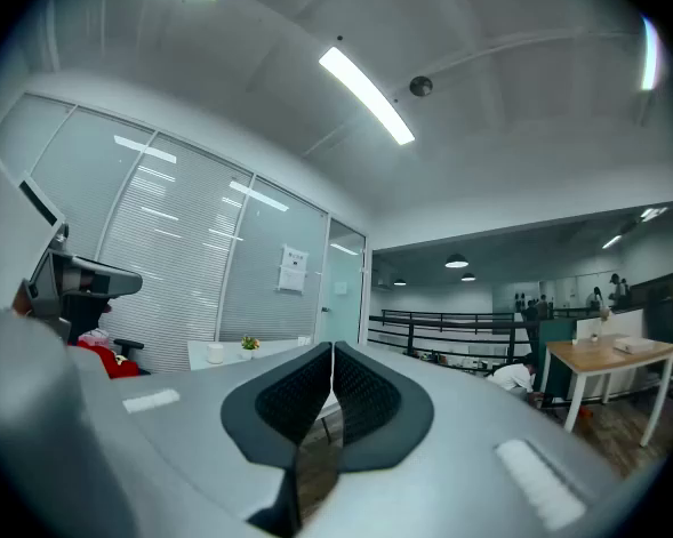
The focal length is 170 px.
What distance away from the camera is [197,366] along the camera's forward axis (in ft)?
2.114

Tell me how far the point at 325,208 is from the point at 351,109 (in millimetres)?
1260

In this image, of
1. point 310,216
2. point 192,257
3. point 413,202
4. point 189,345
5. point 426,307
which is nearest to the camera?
point 189,345

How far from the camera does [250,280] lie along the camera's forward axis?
59.03 inches

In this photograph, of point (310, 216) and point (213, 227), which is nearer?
point (213, 227)

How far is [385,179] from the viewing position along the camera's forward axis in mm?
2863

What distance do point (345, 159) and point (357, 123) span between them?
2.348ft

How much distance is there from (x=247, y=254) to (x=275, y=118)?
1.736 metres

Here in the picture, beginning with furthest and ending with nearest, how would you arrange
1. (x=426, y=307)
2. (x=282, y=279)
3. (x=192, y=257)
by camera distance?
1. (x=426, y=307)
2. (x=282, y=279)
3. (x=192, y=257)

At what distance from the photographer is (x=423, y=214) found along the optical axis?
7.658ft

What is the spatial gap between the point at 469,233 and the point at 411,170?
1417 millimetres

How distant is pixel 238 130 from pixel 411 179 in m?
2.543

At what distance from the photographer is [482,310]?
4685 millimetres

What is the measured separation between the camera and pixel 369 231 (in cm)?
284.7

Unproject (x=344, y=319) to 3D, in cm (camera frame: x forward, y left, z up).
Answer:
(246.9, -11.6, -73.2)

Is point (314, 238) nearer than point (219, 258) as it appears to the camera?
No

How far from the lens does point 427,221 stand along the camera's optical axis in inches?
89.53

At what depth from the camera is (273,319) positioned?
162.7 centimetres

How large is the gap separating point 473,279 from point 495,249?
3.739 feet

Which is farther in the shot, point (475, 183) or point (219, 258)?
point (475, 183)

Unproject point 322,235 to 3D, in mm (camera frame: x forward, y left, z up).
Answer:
(2139, 172, 416)

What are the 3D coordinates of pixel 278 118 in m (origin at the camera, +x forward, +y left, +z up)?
(1.664, 0.725, 1.876)

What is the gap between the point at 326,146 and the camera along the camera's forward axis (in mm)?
2072
